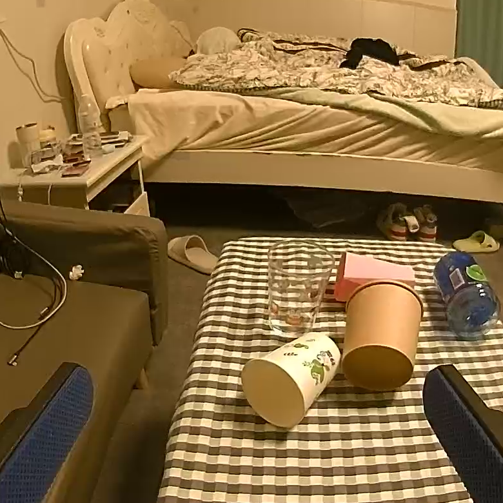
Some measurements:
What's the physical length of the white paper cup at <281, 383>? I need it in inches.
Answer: Roughly 3.7 in at its longest.
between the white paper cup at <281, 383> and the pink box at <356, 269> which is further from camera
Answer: The pink box is further.
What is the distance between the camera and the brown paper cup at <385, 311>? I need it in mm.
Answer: Estimated at 377 mm.
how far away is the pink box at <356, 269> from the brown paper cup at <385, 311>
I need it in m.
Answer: Roughly 0.103 m.
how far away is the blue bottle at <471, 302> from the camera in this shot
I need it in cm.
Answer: 42.6 cm from the camera.
